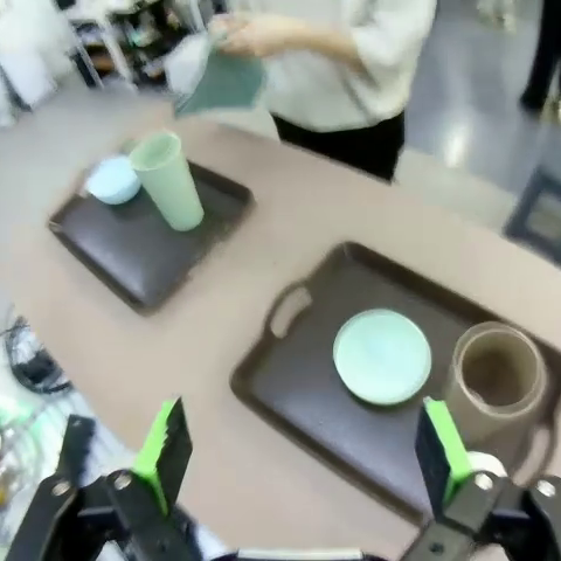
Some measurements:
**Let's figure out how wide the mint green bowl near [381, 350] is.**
11.1 centimeters

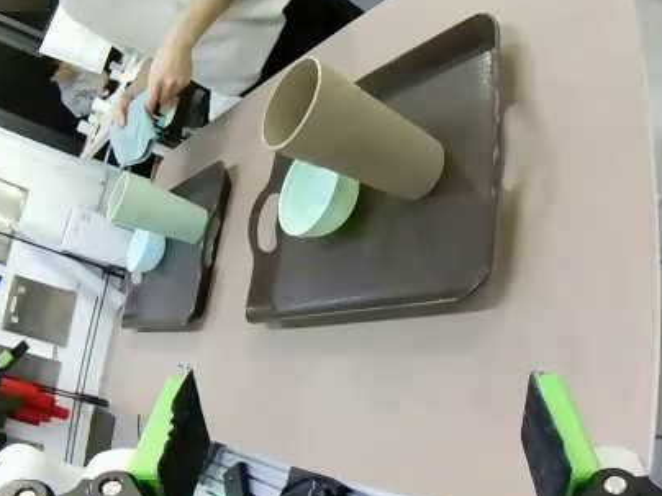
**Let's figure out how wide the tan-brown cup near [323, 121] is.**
6.9 centimeters

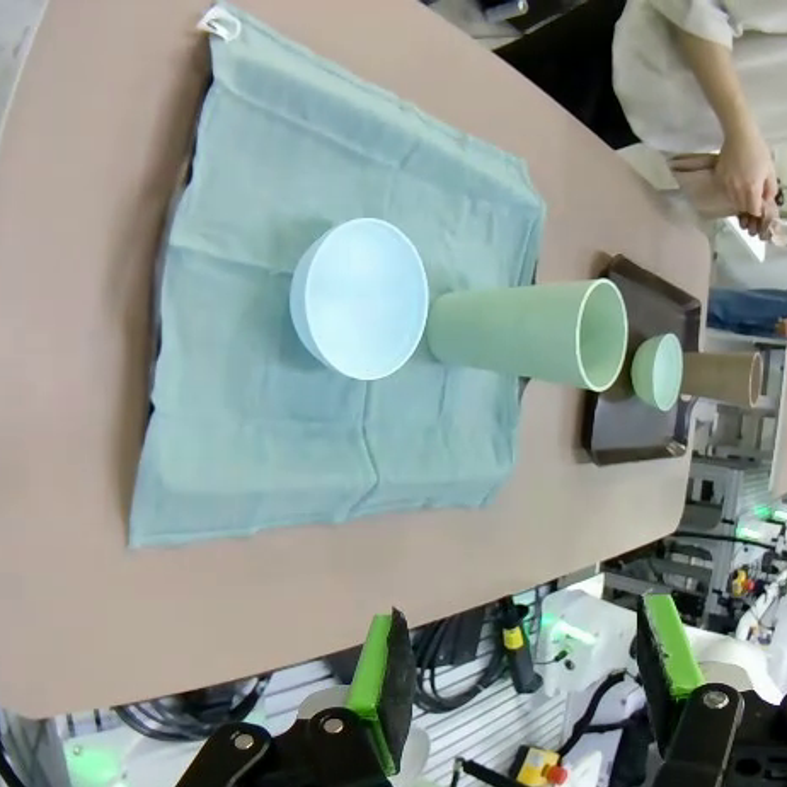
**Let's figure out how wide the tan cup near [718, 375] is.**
7.7 centimeters

